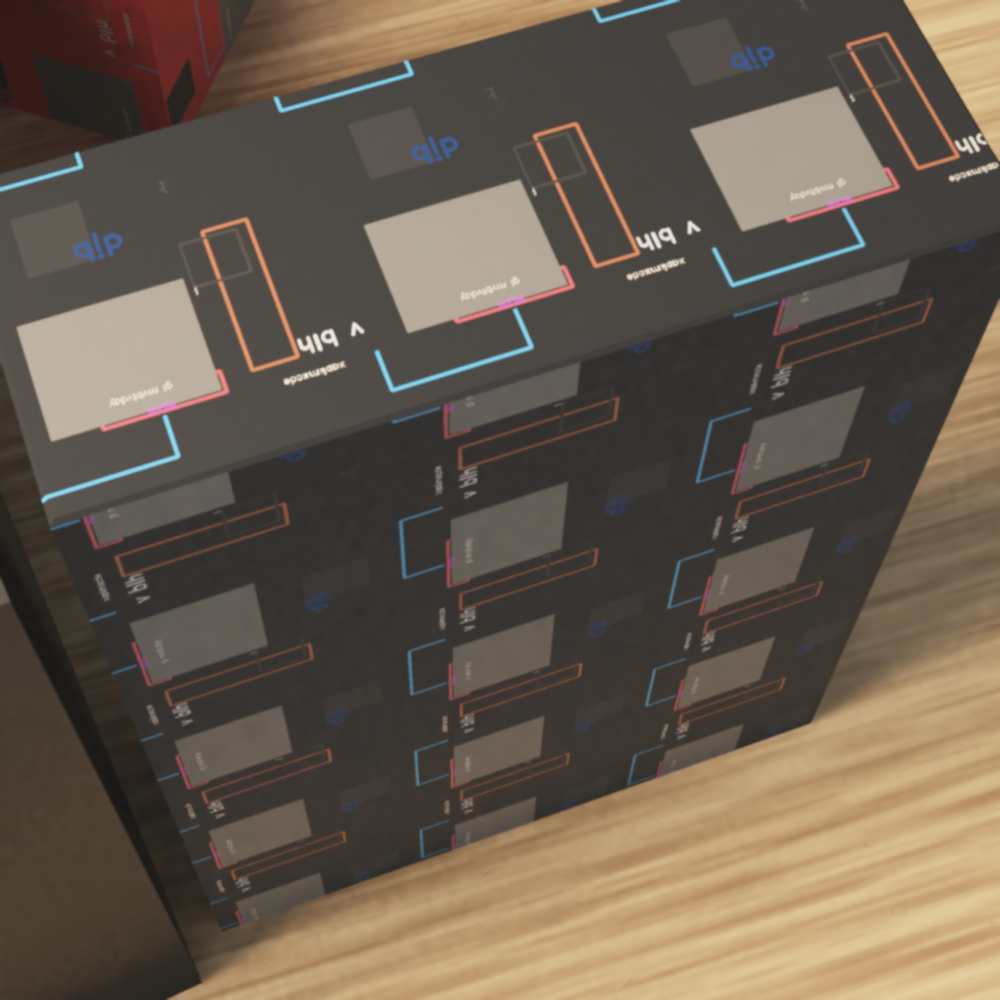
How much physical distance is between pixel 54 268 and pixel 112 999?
0.21 metres

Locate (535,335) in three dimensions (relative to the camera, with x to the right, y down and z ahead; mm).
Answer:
(5, -24, 289)

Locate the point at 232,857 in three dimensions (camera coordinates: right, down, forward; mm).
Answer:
(-58, 77, 424)

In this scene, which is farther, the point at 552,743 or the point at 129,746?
the point at 129,746

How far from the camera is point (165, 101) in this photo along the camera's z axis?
21.63 inches

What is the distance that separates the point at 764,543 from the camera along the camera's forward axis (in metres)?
0.38

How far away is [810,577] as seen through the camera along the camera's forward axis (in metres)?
0.40

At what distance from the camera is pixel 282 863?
1.442ft

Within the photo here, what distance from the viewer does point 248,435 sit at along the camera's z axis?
0.28 m

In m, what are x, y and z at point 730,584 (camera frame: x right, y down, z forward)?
(0.046, 0.017, 0.389)

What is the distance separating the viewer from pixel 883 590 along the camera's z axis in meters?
0.51

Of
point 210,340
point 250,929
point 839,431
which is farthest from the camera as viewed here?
point 250,929

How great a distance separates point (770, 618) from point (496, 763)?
69 mm

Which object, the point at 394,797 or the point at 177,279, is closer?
the point at 177,279

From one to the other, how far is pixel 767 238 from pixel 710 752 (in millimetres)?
213

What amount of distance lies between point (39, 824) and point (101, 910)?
0.187ft

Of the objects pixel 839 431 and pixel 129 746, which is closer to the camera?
pixel 839 431

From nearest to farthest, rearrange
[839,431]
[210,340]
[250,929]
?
[210,340] → [839,431] → [250,929]

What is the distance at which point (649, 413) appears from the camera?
31.0 cm

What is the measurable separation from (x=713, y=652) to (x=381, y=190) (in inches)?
6.22

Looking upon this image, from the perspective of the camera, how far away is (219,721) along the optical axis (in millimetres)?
356

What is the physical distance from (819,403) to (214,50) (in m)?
0.30

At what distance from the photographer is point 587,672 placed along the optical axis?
15.86 inches
